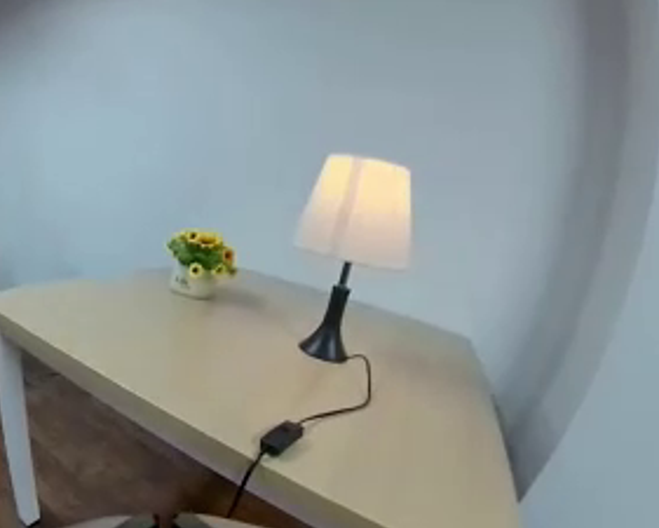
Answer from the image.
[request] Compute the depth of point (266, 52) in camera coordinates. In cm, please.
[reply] about 128.5 centimeters
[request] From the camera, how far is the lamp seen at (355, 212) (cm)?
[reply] about 56.4 centimeters
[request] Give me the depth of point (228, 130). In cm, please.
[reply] about 135.3 centimeters
